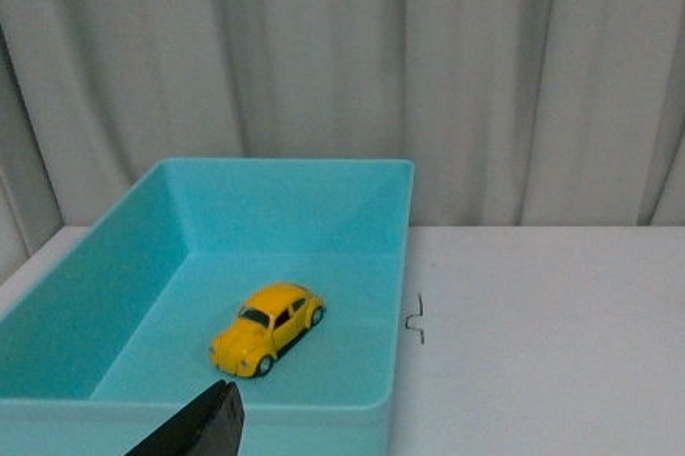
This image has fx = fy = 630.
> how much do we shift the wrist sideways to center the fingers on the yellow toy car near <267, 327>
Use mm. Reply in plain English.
For the fingers to line up with the yellow toy car near <267, 327>, the hand should shift 123 mm left.
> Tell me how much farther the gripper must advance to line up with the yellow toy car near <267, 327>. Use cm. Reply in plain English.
Looking down the gripper's axis, the fingertips are behind the yellow toy car near <267, 327> by 28.9 cm.
